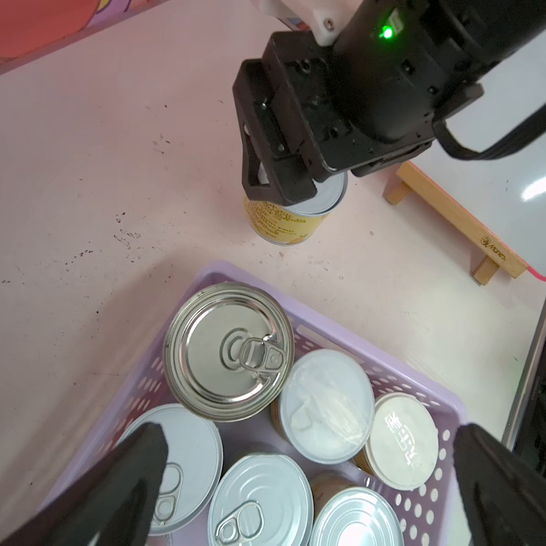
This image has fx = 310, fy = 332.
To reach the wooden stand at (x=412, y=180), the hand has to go right.
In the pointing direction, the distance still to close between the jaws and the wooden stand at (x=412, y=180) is 33 cm.
